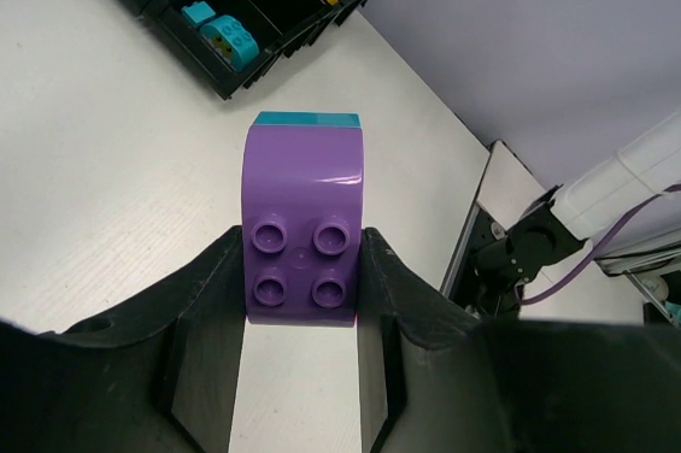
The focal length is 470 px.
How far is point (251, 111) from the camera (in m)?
0.53
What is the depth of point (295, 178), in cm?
12.1
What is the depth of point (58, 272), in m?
0.34
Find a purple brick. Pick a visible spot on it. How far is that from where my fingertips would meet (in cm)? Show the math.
Where the fingertips would meet: at (298, 238), depth ≈ 14.9 cm
Purple brick: at (303, 171), depth ≈ 12.1 cm
Forward = object depth − fingertip depth = 12.1 − 14.9 = -2.8 cm
Right of the fingertips ≈ 0.2 cm
Down from the fingertips ≈ -2.0 cm
Distance = √(forward² + right² + down²) = √((-2.8)² + 0.2² + (-2.0)²) = 3.4 cm
